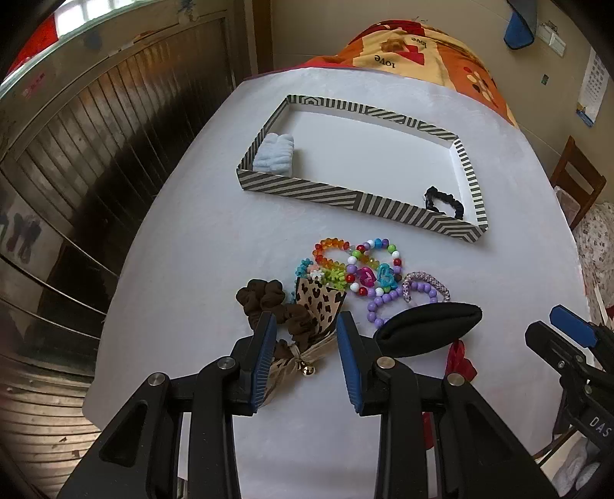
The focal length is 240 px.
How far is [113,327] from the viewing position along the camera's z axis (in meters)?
0.202

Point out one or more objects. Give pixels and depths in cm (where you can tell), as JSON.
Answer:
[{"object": "red bow", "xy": [459, 357], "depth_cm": 17.1}, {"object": "patterned blanket", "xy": [415, 50]}, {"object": "leopard-print bow", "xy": [319, 303], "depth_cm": 21.9}, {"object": "pale blue scrunchie", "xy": [274, 154], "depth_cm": 27.2}, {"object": "black padded hair clip", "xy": [430, 326], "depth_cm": 17.7}, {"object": "black scrunchie", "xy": [446, 199], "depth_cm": 29.1}]

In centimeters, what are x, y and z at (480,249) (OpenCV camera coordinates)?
(24.2, -1.1, 26.6)

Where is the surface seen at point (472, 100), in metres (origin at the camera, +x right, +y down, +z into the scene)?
(0.398, -0.378, 0.369)

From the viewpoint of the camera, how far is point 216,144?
0.337 meters

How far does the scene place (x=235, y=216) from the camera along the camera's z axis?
274mm

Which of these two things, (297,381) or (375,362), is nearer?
(375,362)

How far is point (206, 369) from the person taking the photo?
0.233 feet

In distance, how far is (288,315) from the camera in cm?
20.1

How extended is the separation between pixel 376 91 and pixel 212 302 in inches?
19.05

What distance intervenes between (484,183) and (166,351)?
1.788ft

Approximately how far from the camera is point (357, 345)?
0.090 meters

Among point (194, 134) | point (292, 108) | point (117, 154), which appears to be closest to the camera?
point (117, 154)

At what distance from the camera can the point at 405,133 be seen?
370 mm

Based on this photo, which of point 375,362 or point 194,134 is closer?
point 375,362

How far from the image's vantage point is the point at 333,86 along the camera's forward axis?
0.391 m

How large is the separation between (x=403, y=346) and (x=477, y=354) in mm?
129

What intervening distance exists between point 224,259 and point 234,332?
0.081m
